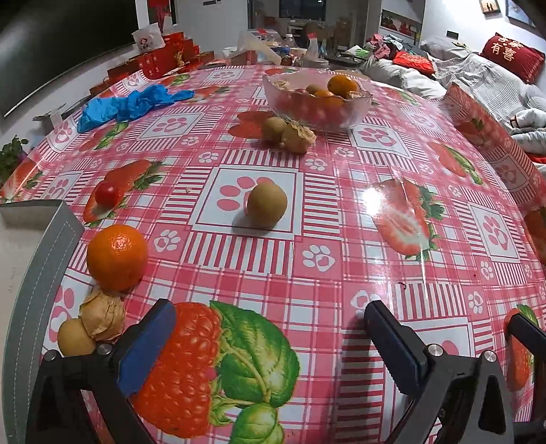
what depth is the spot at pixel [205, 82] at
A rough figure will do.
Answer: 38 centimeters.
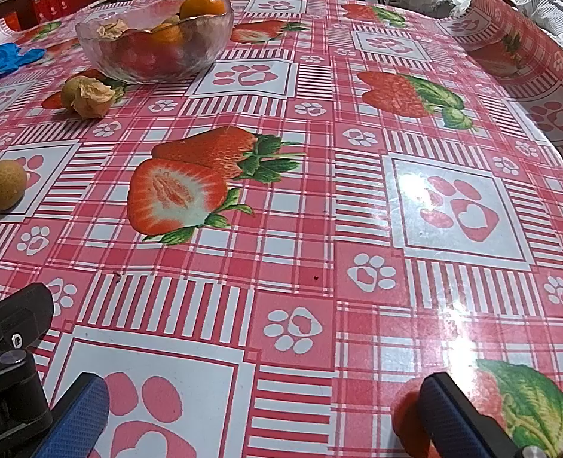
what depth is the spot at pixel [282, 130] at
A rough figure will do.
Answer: 21 centimeters.
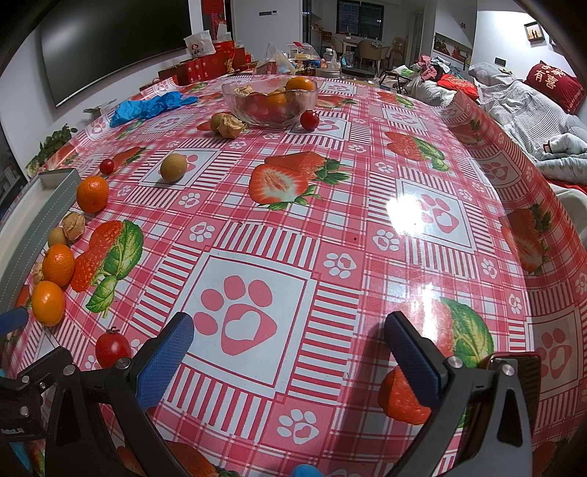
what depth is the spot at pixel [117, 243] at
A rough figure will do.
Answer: 15 centimeters.
